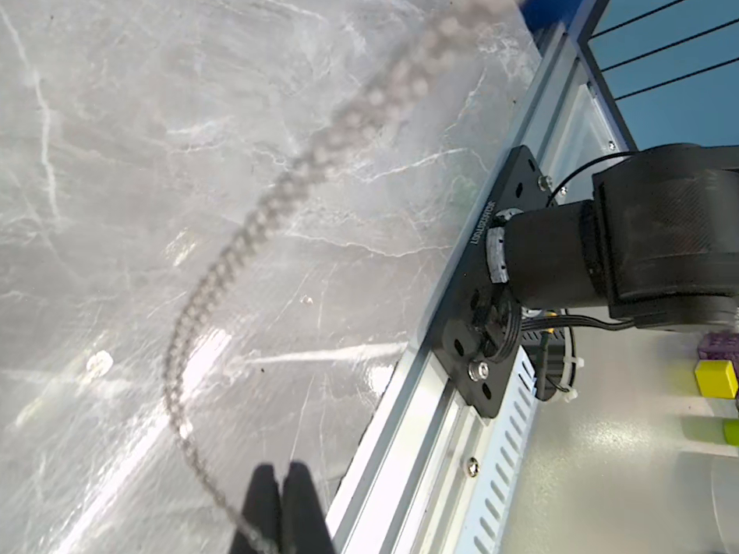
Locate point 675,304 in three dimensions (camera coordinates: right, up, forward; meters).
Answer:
(0.151, -0.009, 0.300)

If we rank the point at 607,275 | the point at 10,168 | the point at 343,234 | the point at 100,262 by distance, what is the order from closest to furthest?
the point at 10,168 < the point at 100,262 < the point at 343,234 < the point at 607,275

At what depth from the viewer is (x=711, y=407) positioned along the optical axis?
0.707 metres

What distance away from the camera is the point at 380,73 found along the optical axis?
0.316m

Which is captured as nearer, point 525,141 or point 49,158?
point 49,158

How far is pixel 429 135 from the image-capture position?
0.347 metres

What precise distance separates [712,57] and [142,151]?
55.8 centimetres

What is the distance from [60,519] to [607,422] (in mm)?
434

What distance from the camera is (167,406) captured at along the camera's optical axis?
7.68 inches

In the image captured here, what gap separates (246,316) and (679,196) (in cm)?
22.7

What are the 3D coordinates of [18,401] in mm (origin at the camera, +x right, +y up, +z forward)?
(-111, -37, 157)

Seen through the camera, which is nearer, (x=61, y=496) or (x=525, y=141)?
(x=61, y=496)

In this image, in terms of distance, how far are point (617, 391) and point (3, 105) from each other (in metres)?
0.511

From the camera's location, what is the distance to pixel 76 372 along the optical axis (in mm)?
170

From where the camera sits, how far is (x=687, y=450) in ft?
2.039

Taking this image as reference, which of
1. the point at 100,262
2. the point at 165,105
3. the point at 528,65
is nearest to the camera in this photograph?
the point at 100,262

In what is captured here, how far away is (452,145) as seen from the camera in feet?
1.201

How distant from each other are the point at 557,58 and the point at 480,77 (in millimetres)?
171

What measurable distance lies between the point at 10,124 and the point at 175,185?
0.064m

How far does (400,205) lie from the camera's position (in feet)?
1.033

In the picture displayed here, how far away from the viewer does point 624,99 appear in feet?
1.950

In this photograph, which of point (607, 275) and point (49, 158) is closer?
point (49, 158)

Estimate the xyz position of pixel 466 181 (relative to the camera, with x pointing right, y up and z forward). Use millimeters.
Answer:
(64, 65, 375)
